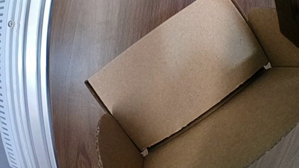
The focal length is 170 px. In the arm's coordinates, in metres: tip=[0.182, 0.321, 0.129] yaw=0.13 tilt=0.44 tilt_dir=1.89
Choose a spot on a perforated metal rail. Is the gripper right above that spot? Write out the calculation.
Perforated metal rail: pixel (25, 71)
Spot straight below the gripper: (155, 134)
Error right in the image ≈ -0.193 m
Error up in the image ≈ 0.051 m
Image right, in the arm's axes = (cos(yaw), sin(yaw)) = (cos(0.13), sin(0.13)) = (0.992, 0.130)
Image up, in the arm's axes = (-sin(yaw), cos(yaw)) = (-0.130, 0.992)
Move = error right × image right + error up × image up = -0.193 × (0.992, 0.130) + 0.051 × (-0.130, 0.992) = (-0.198, 0.026) m
New position = tip + move = (0.182, 0.321) + (-0.198, 0.026) = (-0.016, 0.347) m
Distance to move = √((-0.198)² + 0.026²) = 0.200 m
Lined up (within 0.02 m)? 0.200 ≥ 0.02, so no
